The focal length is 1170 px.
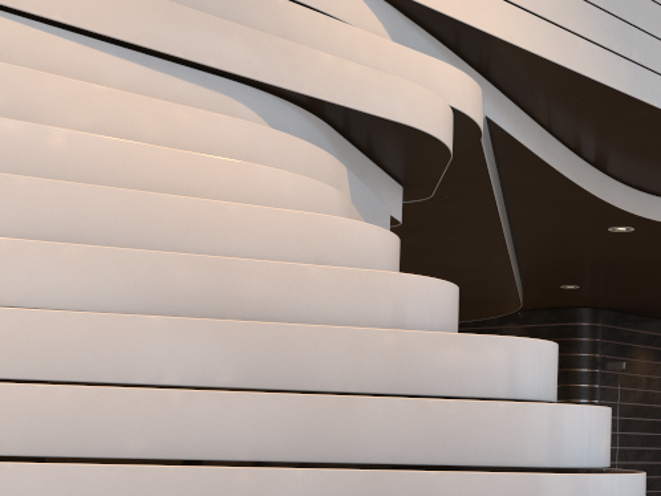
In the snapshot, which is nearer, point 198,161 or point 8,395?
point 8,395

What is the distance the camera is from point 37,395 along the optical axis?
2.78 metres

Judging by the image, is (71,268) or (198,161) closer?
(71,268)

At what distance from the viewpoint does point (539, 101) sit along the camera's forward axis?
6.10 meters

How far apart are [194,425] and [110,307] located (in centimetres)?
40

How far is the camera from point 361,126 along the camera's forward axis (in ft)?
15.3

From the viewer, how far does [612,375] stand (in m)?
13.5

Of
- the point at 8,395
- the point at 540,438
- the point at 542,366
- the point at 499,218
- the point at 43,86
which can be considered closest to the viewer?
the point at 8,395

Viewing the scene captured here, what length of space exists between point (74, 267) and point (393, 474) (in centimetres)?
96

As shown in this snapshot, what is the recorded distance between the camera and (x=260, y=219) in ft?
11.1

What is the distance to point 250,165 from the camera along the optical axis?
367 centimetres

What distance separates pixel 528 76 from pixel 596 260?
4640 mm

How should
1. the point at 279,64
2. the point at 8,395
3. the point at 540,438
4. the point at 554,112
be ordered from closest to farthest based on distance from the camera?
1. the point at 8,395
2. the point at 540,438
3. the point at 279,64
4. the point at 554,112

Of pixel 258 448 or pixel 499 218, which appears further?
pixel 499 218

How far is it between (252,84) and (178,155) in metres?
0.72

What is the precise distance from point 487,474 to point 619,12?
12.0ft

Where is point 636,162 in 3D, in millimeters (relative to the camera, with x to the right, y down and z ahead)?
(1899, -534, 7268)

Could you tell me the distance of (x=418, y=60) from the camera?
4817mm

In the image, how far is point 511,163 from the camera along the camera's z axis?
6690 mm

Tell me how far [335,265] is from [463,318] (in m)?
10.3

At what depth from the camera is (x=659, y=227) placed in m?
8.39

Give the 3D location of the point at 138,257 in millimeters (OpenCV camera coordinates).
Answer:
(-486, 30, 3069)

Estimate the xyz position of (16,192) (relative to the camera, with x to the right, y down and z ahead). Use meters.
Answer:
(-0.79, -0.13, 3.12)
